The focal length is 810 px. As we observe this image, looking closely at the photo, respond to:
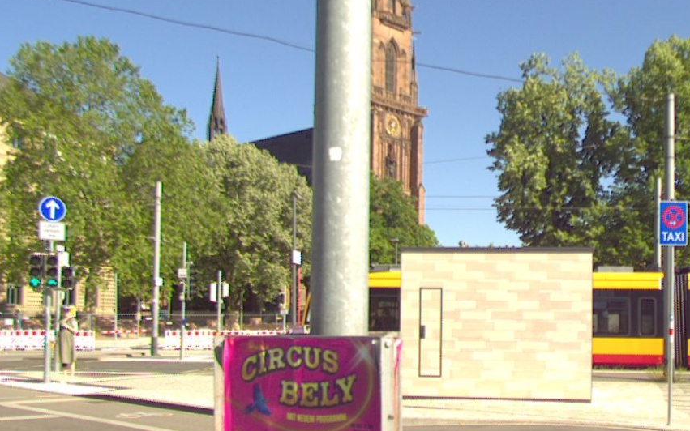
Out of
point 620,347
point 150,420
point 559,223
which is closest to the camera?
point 150,420

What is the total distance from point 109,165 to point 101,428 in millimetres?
52132

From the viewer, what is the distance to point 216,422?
43.5 feet

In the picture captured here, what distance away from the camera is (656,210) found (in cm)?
5485

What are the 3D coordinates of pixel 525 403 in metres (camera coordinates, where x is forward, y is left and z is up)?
(14.57, -3.34, -3.38)

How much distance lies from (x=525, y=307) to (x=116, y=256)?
1839 inches

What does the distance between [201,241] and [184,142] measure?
22.6 feet

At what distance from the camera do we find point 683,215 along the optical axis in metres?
11.2

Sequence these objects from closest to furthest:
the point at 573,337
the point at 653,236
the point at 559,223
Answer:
the point at 573,337
the point at 653,236
the point at 559,223

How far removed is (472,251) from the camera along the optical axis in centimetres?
1520

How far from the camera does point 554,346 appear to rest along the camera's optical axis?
1461 cm

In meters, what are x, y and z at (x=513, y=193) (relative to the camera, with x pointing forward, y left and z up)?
(53.20, -11.28, 1.51)

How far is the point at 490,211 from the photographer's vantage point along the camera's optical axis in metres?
56.3

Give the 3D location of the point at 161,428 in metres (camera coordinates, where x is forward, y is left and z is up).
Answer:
(12.30, 2.66, -3.06)

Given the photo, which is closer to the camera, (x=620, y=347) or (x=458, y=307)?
(x=458, y=307)

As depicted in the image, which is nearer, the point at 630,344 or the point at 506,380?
the point at 506,380

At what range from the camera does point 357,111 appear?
2.66 m

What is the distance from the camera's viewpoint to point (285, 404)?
51.4 feet

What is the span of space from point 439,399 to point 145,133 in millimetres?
49568

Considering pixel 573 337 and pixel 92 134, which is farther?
pixel 92 134

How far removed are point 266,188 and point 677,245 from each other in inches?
2259

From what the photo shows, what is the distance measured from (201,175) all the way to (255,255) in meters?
8.18

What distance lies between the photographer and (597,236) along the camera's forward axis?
49377mm
